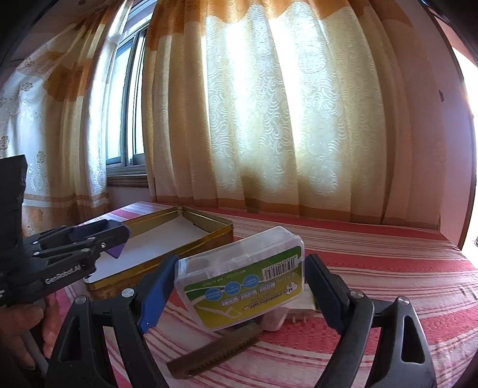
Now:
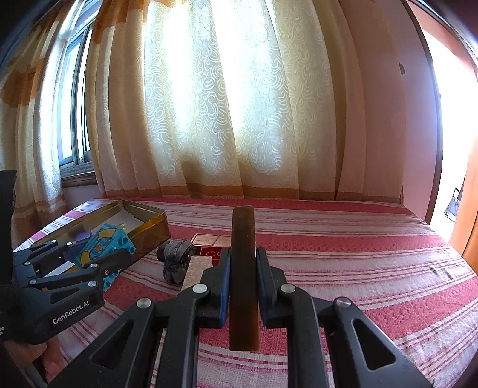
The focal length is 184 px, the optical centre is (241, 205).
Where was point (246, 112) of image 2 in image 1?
[307, 136]
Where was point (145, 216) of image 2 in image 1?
[208, 225]
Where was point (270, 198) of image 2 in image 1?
[324, 218]
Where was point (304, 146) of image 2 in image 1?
[358, 172]
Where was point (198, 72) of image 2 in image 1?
[263, 92]
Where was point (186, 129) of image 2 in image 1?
[247, 145]
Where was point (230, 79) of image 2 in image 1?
[293, 102]
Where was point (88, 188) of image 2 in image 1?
[136, 190]
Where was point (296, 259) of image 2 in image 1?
[351, 275]
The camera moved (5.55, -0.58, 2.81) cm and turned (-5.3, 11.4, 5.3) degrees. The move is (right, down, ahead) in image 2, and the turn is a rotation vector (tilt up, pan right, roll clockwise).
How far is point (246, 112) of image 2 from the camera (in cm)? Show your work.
Same point in image 1: (307, 136)
Lens distortion: too large to triangulate
Estimated depth ~ 41.9 cm
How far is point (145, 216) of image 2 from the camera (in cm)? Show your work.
Same point in image 1: (208, 225)
Lens distortion: too large to triangulate
Estimated depth ~ 36.7 cm
